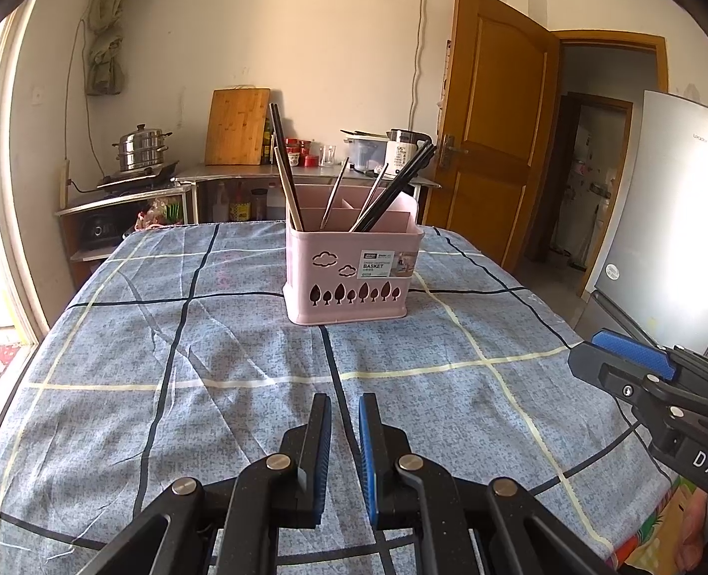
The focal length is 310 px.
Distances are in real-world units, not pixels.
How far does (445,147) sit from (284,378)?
1.471m

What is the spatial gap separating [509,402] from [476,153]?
4.969ft

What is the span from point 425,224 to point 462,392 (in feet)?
4.630

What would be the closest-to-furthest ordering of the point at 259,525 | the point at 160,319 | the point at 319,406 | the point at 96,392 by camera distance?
the point at 259,525
the point at 319,406
the point at 96,392
the point at 160,319

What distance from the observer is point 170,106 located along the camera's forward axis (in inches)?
48.51

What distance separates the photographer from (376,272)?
0.338m

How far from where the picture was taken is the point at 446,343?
0.335m

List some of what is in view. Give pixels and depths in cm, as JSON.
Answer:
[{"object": "pink basket", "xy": [352, 268], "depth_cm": 32.8}, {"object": "tablecloth", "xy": [232, 343], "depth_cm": 28.9}]

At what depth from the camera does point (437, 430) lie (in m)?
0.230

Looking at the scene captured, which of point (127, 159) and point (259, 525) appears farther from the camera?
point (127, 159)

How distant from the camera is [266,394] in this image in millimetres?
242

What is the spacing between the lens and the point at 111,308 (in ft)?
1.030

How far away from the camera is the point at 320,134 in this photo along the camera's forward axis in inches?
60.83

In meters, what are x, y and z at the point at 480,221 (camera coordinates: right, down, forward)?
(0.730, -0.397, 1.652)

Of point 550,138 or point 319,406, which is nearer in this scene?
point 319,406

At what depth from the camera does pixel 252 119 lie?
136.0 cm

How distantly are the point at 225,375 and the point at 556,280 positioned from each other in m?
3.193

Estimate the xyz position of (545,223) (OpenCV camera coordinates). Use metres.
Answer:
(2.013, -0.728, 2.752)
